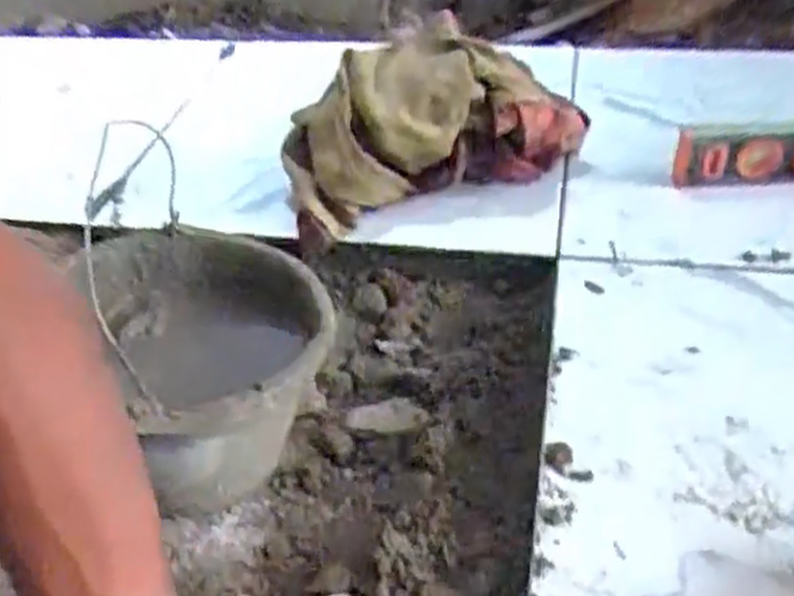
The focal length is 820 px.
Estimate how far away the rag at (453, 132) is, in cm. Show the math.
Opposite edges: (295, 220), (590, 118)
Actual size ≈ 32.8 cm
Size in pixels = √((590 − 295)² + (220 − 118)²) = 312 px
Distance from the camera = focal length × actual size / size in pixels = 820 × 32.8 / 312 = 86.2 cm
